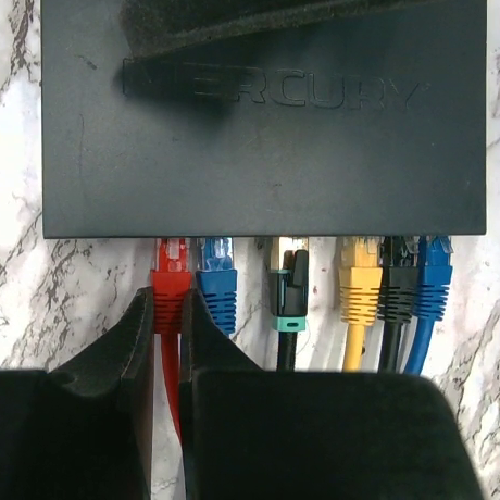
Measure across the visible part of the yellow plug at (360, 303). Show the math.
True span ≈ 1.3 cm
Edge pixels: (341, 303), (376, 303)
Apparent span = 376 - 341 = 35 px
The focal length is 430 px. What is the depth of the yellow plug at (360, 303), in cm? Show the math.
Depth = focal length × true span / apparent span = 430 × 1.3 / 35 = 16.0 cm
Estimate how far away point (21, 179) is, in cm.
14.9
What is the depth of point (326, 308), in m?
0.17
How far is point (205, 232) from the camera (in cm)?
13.8
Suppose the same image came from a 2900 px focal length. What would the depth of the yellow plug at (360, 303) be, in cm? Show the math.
Depth = focal length × true span / apparent span = 2900 × 1.3 / 35 = 107.7 cm
